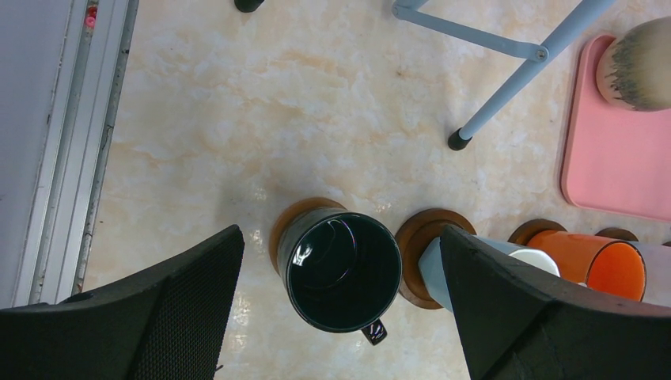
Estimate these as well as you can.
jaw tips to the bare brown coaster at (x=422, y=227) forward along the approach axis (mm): 120
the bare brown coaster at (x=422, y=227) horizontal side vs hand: right
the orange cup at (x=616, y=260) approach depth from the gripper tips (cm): 9
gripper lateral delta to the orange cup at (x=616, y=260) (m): right by 0.29
